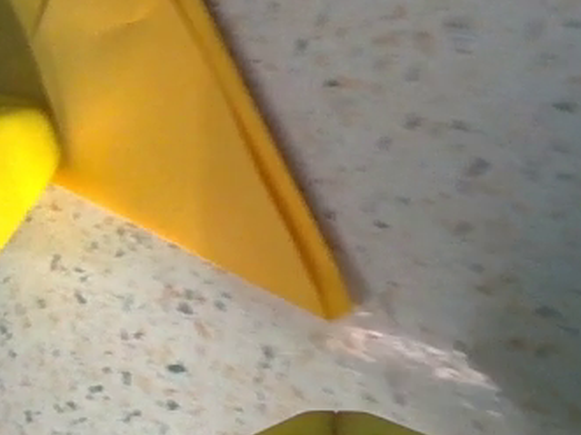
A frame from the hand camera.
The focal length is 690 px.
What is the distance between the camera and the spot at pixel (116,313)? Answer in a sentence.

The camera sees the spot at pixel (116,313) at a depth of 16.1 centimeters.

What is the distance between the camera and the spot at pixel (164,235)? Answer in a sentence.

The camera sees the spot at pixel (164,235) at a depth of 14.7 centimeters.

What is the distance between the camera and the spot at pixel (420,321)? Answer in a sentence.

The camera sees the spot at pixel (420,321) at a depth of 11.2 centimeters.

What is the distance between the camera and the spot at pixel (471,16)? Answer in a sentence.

The camera sees the spot at pixel (471,16) at a depth of 9.9 centimeters.

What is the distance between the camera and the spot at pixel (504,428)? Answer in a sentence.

The camera sees the spot at pixel (504,428) at a depth of 10.6 centimeters.

